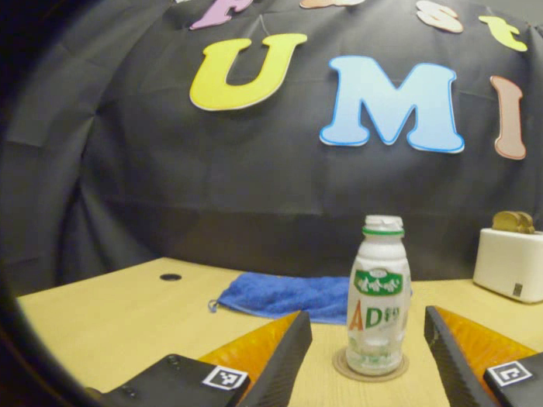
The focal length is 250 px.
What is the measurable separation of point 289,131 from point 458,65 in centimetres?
56.0

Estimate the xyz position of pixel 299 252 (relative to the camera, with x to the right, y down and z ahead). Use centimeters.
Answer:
(6.4, 13.5, 59.7)

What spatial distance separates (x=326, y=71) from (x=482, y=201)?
22.99 inches

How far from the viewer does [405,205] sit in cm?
51.8

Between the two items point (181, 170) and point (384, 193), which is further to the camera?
point (181, 170)

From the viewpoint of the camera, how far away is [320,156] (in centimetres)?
57.5

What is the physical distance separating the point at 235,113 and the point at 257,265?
1.516 ft

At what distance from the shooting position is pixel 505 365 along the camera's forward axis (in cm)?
3.9

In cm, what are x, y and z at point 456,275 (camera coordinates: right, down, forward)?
(46.5, 22.4, 48.8)

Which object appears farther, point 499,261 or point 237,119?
point 237,119

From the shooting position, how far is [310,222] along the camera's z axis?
22.90 inches

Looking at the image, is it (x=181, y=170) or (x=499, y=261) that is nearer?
(x=499, y=261)

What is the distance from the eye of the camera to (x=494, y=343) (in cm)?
5.8

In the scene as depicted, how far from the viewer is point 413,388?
169mm

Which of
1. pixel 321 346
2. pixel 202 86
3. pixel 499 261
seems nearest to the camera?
pixel 321 346

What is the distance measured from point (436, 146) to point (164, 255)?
86.3 centimetres

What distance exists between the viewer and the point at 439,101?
1.593 ft

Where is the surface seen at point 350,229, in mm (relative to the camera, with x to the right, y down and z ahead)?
(182, 71, 555)

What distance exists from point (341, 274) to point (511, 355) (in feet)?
1.787

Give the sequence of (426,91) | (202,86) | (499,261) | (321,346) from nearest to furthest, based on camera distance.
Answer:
(321,346)
(499,261)
(426,91)
(202,86)

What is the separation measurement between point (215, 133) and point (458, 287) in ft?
2.589

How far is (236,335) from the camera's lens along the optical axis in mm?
339

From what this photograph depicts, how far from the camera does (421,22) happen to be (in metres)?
0.502
